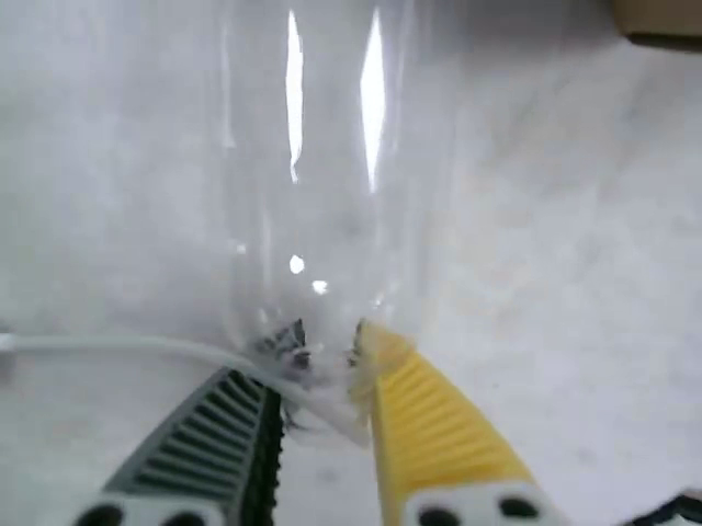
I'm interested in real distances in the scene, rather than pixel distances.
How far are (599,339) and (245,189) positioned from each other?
0.11 metres

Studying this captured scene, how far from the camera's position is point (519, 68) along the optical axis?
11.3 centimetres

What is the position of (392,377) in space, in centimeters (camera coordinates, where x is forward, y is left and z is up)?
(11.7, -1.0, -2.6)

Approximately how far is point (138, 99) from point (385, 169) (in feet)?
0.20

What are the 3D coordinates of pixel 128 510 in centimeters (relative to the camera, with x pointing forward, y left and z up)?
(7.4, 3.3, -3.6)

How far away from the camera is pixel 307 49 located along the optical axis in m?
0.11

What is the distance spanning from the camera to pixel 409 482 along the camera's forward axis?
8.7 centimetres

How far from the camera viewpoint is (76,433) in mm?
159

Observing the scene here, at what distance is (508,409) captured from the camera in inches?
5.87

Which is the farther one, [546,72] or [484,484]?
[546,72]

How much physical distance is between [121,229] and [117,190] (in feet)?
0.04

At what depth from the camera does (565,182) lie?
0.12m

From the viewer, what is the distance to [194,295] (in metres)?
0.14

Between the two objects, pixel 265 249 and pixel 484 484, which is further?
pixel 265 249

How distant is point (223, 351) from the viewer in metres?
0.15

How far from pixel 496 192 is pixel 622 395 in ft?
0.24

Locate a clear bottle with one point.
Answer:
(318, 166)
